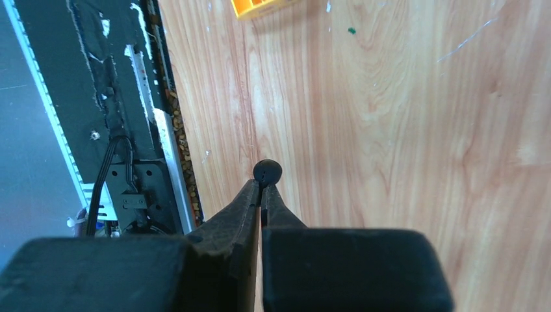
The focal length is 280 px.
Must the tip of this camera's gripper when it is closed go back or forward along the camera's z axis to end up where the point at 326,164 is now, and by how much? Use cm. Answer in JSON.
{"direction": "forward", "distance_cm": 10.7}

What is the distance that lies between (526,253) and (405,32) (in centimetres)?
23.4

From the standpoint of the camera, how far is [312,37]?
21.9 cm

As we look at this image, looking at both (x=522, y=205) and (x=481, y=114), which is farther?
(x=522, y=205)

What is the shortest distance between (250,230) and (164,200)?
234 millimetres

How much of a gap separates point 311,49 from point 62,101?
245 millimetres

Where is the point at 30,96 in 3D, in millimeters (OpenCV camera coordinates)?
(-243, -58, 277)

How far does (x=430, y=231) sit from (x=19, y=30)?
1.397 feet

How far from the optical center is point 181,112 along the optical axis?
26.0 centimetres

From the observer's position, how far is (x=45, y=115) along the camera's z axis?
0.926 feet

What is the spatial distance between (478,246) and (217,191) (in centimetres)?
25.7

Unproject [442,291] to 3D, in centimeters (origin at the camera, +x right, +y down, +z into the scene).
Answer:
(1.8, 1.5, 3.0)

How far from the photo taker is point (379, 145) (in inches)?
9.53

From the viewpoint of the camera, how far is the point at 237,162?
0.270 metres

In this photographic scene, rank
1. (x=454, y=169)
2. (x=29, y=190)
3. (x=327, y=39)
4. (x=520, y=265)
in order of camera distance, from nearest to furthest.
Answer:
(x=327, y=39) → (x=454, y=169) → (x=520, y=265) → (x=29, y=190)

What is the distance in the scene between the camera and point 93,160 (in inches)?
11.42

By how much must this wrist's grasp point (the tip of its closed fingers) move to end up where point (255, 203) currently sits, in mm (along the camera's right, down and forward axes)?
(-1, 2, -35)

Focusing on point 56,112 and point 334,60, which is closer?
point 334,60

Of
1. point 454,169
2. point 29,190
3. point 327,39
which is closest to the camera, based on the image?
point 327,39

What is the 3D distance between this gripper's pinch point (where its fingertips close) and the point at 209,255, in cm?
10.6

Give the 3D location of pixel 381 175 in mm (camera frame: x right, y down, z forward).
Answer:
(99, 19, 252)

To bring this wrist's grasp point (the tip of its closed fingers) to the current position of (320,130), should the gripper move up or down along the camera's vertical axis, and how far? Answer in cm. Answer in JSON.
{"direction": "up", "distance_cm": 3.9}

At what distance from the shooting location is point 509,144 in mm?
225

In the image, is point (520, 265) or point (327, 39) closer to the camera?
point (327, 39)

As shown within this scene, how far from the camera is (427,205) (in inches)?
10.04

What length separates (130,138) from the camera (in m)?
0.279
